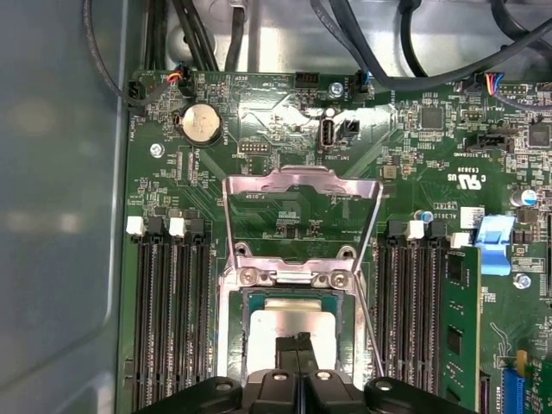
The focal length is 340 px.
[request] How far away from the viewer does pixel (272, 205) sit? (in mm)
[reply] 181 mm
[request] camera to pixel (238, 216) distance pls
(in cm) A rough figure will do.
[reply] 18 cm
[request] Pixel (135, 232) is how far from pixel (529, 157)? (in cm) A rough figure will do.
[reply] 21 cm
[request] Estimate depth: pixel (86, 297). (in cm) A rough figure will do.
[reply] 15 cm
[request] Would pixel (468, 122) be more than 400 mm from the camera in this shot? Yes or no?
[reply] no
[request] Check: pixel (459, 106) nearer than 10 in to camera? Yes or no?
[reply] yes
